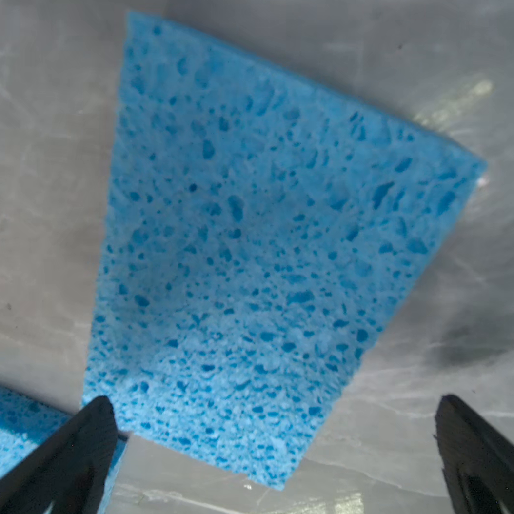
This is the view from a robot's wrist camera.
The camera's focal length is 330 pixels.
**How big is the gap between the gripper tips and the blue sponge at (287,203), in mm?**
59 mm.

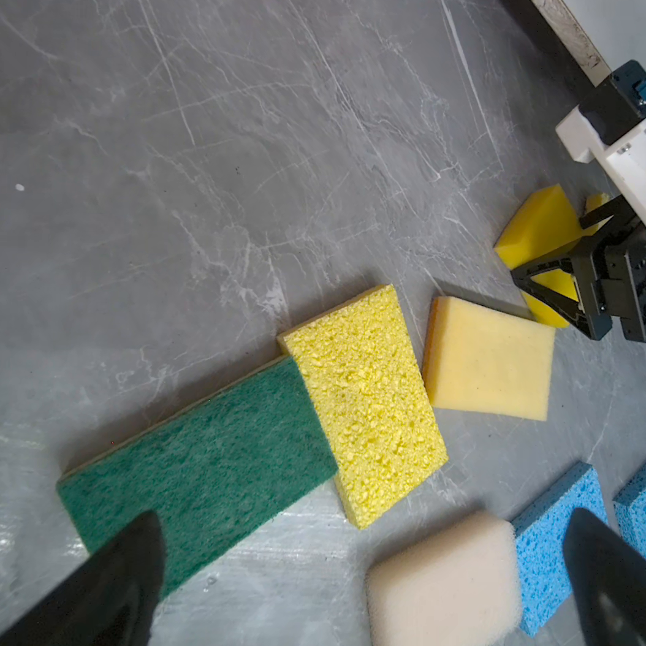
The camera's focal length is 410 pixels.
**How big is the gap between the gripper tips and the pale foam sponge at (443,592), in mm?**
213 mm.

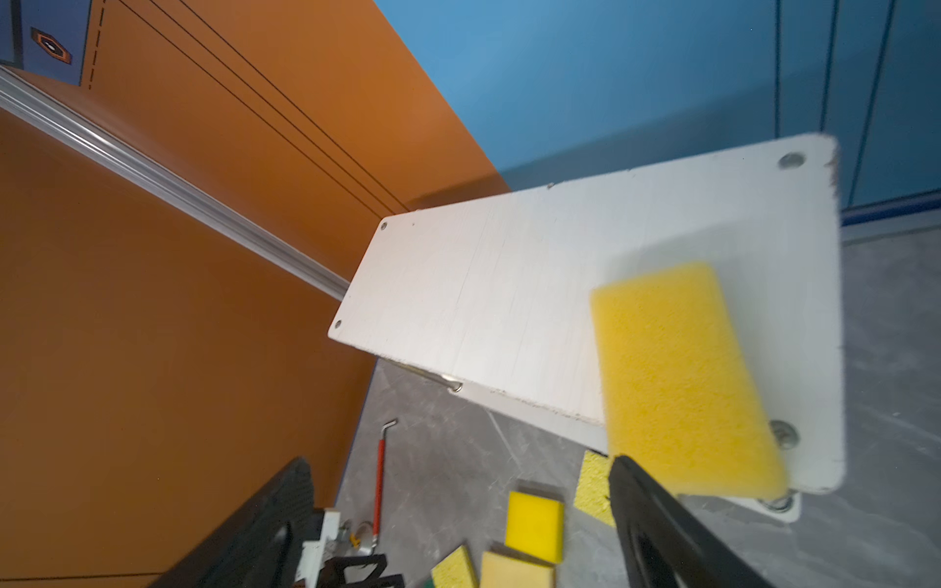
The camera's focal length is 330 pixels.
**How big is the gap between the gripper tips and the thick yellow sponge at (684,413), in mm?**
133 mm.

